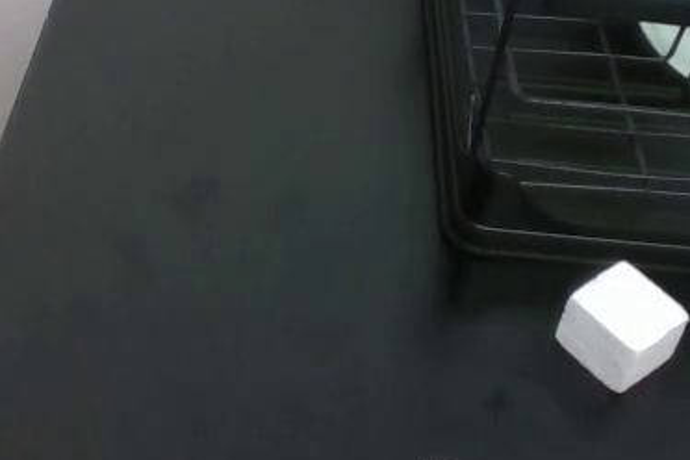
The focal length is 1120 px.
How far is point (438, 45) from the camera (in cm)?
59.5
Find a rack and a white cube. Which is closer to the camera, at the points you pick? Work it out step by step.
Rack: pixel (583, 153), depth ≈ 52.9 cm
White cube: pixel (620, 325), depth ≈ 43.5 cm
Compare the depths: 43.5 < 52.9
Closer: white cube
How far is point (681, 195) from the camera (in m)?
0.50
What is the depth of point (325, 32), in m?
0.61
